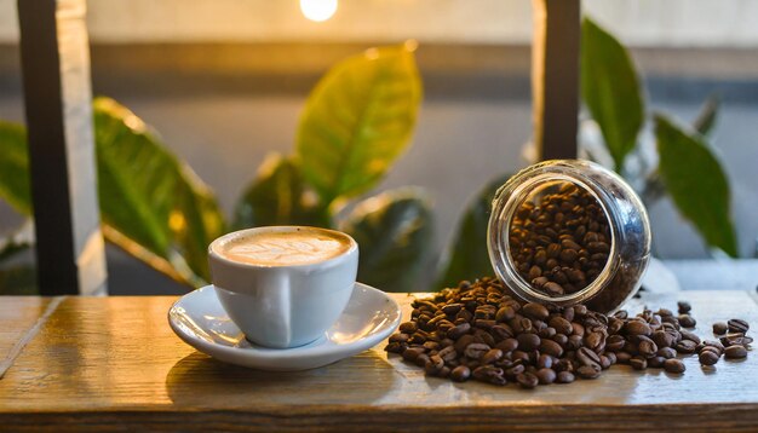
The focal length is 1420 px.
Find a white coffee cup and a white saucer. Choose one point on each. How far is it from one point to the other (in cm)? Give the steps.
White coffee cup: at (283, 281), depth ≈ 84.2 cm
White saucer: at (323, 351), depth ≈ 85.3 cm
Difference across the image ≈ 4.9 cm
Depth difference = 85.3 - 84.2 = 1.1 cm
Distance = sqrt(difference across the image^2 + depth difference^2) = sqrt(4.9^2 + 1.1^2) = 5.0 cm
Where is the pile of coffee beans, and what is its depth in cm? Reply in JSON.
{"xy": [545, 336], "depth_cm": 88.7}
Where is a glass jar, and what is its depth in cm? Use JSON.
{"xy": [569, 235], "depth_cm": 93.1}
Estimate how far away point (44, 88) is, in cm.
105.6
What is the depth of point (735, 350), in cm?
89.3
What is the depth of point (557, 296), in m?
0.916
